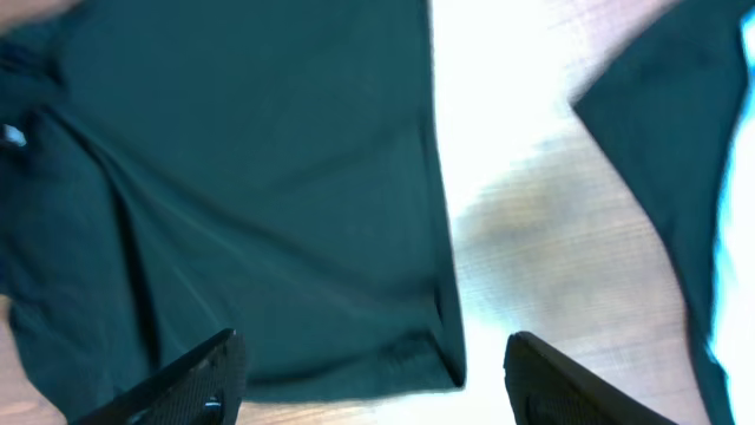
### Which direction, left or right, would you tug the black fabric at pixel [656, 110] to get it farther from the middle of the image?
right

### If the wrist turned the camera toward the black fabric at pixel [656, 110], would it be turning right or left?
right

